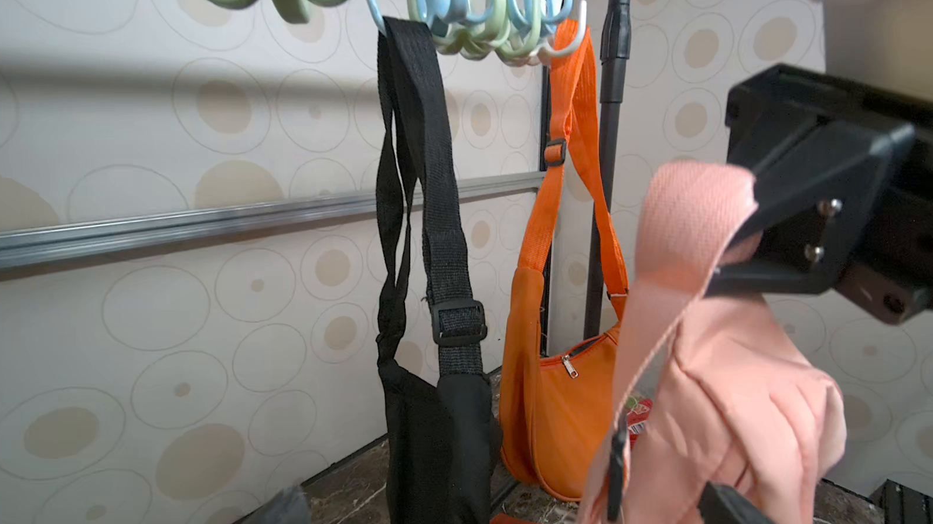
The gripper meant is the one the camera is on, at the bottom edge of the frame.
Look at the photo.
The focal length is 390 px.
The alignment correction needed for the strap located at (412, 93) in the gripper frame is 52 mm to the left and 78 mm up.
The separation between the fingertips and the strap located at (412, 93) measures 208 mm.
